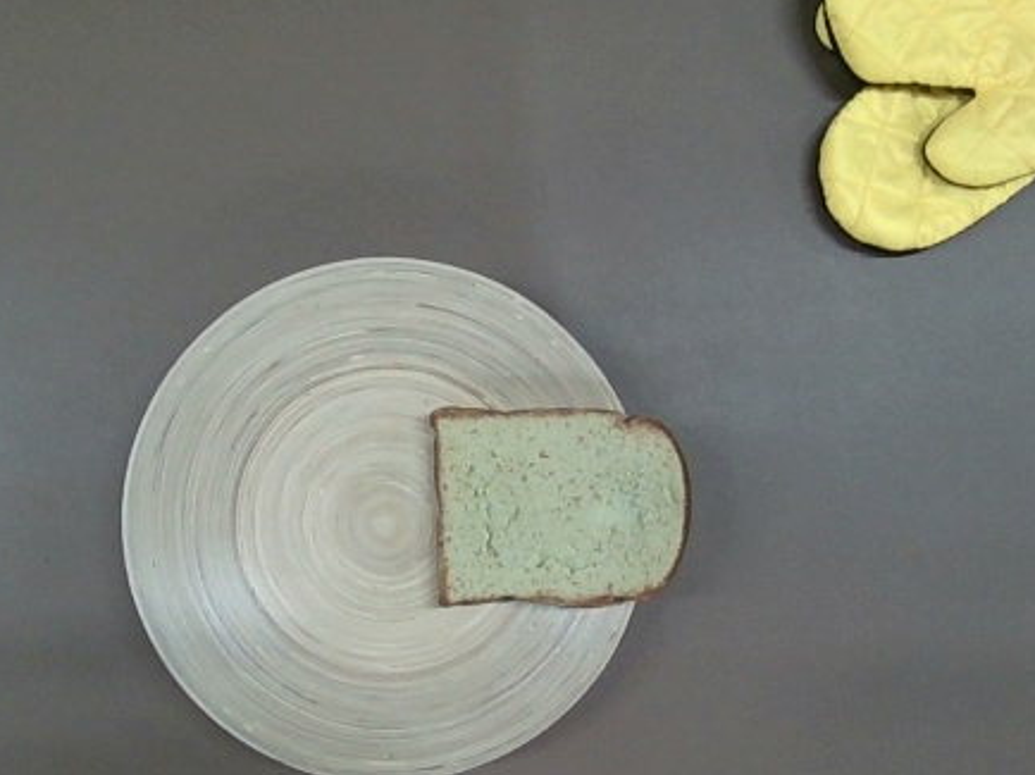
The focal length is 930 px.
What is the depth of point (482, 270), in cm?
56.2
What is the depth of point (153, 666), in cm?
57.8
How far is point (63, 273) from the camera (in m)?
0.562
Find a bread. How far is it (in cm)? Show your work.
Location: (564, 504)
Edge pixels: (439, 506), (688, 506)
Apparent size = 688 - 439 = 249 px
True size ≈ 14.0 cm
Depth = focal length × true size / apparent size = 930 × 14.0 / 249 = 52.3 cm
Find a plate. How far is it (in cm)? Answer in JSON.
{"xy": [277, 509], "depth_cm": 56.0}
